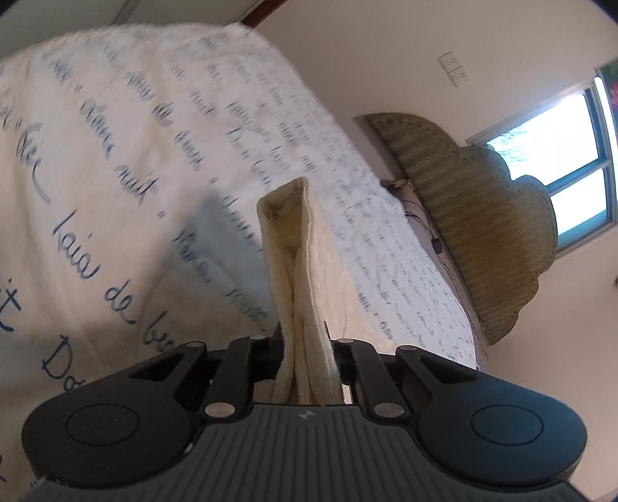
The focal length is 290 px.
- Which is the closer of the two, the spot at pixel (x=345, y=75) or the spot at pixel (x=152, y=276)?
- The spot at pixel (x=152, y=276) is closest.
- which of the spot at pixel (x=473, y=154) and the spot at pixel (x=333, y=228) does the camera see from farther away
- The spot at pixel (x=473, y=154), by depth.
- please estimate depth for the spot at pixel (x=440, y=40)
Report lengths in inches. Round it.
- Around 38 inches.
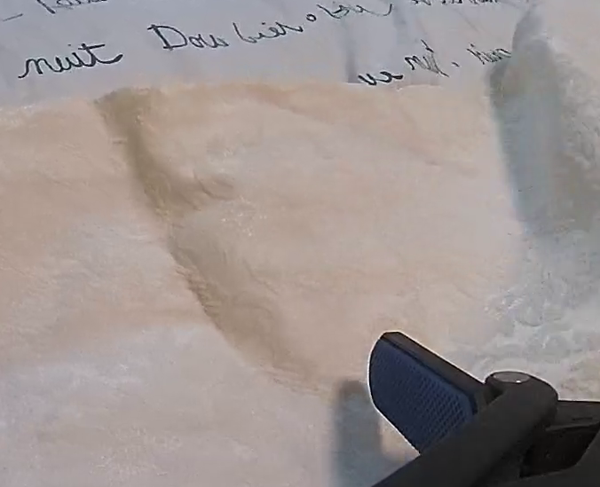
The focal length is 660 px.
- Which is the closer of the two, the spot at pixel (x=537, y=210) or the spot at pixel (x=296, y=357)?
- The spot at pixel (x=296, y=357) is closest.
- which of the spot at pixel (x=149, y=443) and the spot at pixel (x=447, y=188) does the camera see from farther away
- The spot at pixel (x=447, y=188), by depth.
- please estimate depth for the spot at pixel (x=310, y=23)
Report lengths in inches. Round it.
- Around 13 inches.
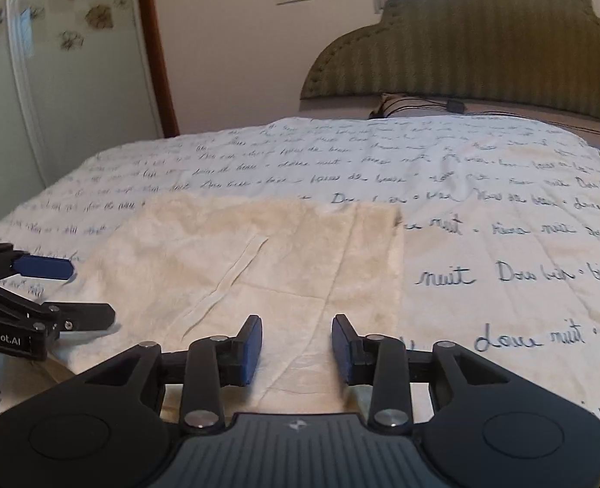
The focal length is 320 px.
- Which is the closer of the two, the spot at pixel (x=249, y=452) or the spot at pixel (x=25, y=269)?
- The spot at pixel (x=249, y=452) is closest.
- which of the spot at pixel (x=462, y=59) and the spot at pixel (x=182, y=56) does the camera see from farther away
- The spot at pixel (x=182, y=56), by depth.
- please estimate depth for the spot at pixel (x=141, y=60)
Report lengths in inches. Round it.
- Around 54 inches.
